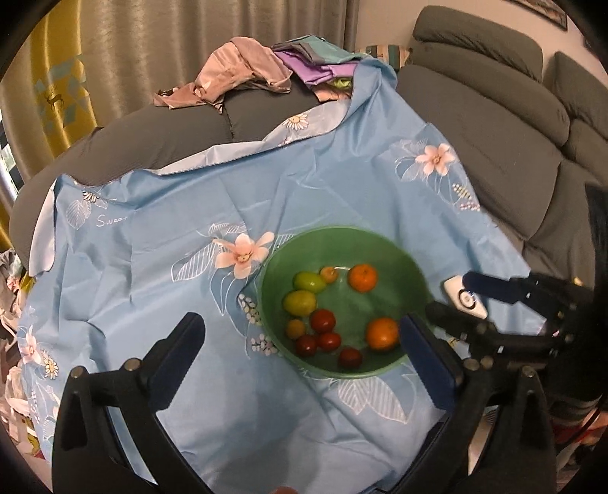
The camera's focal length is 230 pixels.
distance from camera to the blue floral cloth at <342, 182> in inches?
21.0in
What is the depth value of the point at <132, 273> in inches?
13.2in
